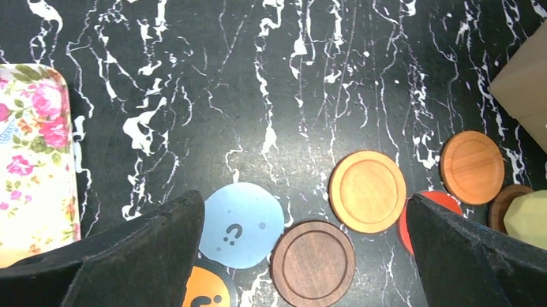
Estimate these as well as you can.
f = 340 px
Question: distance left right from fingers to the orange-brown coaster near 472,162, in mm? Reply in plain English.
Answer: The arm's lateral step to align the jaws with the orange-brown coaster near 472,162 is 201 millimeters to the right.

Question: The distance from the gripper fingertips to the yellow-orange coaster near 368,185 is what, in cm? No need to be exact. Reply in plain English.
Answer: The yellow-orange coaster near 368,185 is located 23 centimeters from the end effector's fingertips.

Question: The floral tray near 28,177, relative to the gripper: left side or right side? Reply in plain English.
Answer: To grasp the floral tray near 28,177, the jaws have to slide left.

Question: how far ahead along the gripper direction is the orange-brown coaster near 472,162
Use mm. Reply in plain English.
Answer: The along-axis distance from the fingertips to the orange-brown coaster near 472,162 works out to 178 millimeters.

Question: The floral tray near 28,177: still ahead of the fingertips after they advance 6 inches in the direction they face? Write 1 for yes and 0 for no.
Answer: 0

